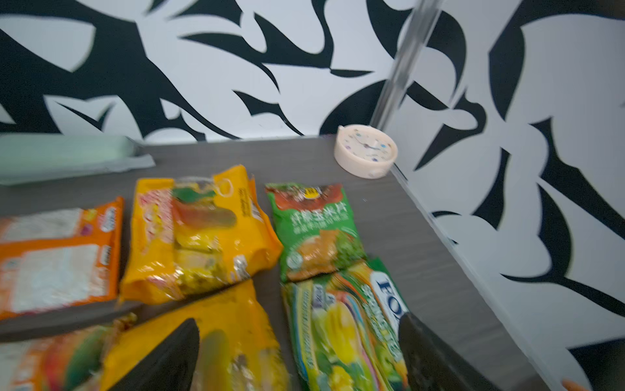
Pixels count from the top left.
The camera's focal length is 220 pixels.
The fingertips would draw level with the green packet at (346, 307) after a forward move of ten centimetres.
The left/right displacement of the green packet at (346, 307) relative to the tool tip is five centimetres to the right.
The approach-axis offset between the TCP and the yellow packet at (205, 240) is fourteen centimetres.
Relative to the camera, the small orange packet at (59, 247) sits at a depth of twenty-five centimetres.
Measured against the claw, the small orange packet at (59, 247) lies left.
